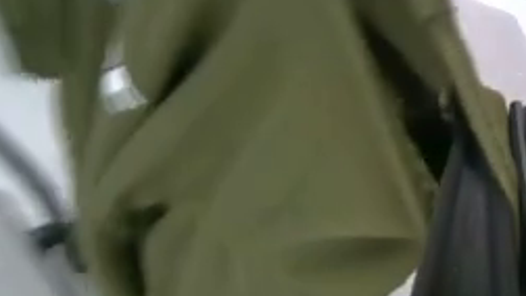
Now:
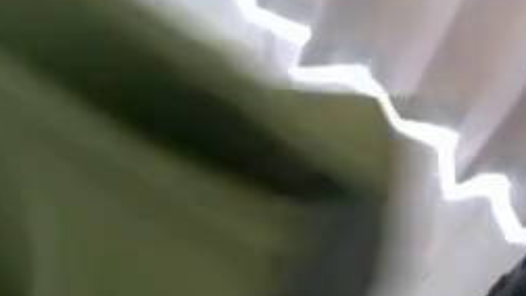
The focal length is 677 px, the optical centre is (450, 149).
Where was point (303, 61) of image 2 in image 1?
out of view
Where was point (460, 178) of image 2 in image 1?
out of view
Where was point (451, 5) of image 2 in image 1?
out of view
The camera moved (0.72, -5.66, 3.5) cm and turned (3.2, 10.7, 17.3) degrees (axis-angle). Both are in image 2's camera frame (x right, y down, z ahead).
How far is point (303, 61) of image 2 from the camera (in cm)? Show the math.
Same point in image 1: out of view, so can't triangulate
Depth by eye ≈ 149.1 cm
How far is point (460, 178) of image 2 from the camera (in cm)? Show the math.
Same point in image 1: out of view, so can't triangulate
Depth by eye ≈ 146.6 cm
